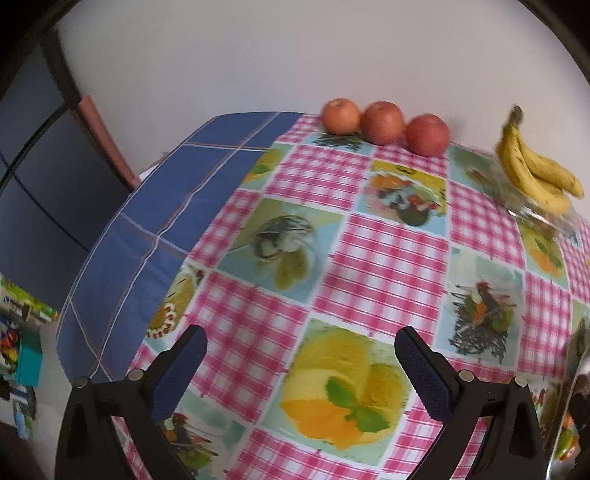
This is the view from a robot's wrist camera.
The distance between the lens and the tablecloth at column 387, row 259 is 226 millimetres.
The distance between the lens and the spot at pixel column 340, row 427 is 155 millimetres.
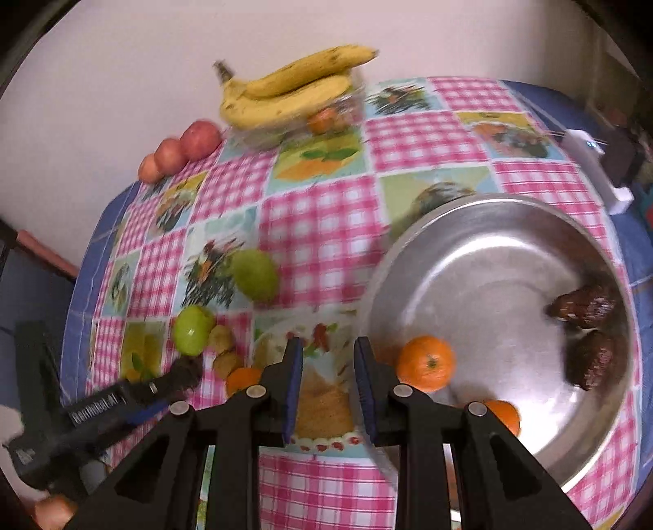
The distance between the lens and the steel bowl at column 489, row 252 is 169 millimetres.
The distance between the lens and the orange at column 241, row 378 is 171 millimetres.
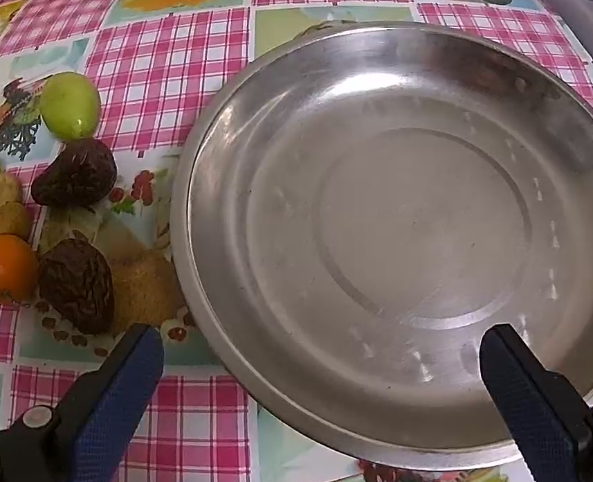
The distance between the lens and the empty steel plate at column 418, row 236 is 202 millimetres.
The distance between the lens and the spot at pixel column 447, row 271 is 193 millimetres.
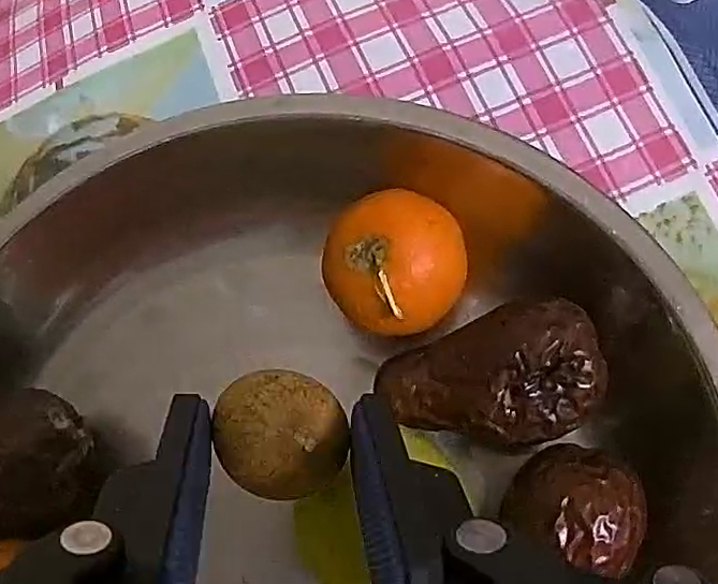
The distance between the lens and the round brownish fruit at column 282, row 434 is 117 millimetres.
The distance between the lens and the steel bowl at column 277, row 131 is 172 millimetres.
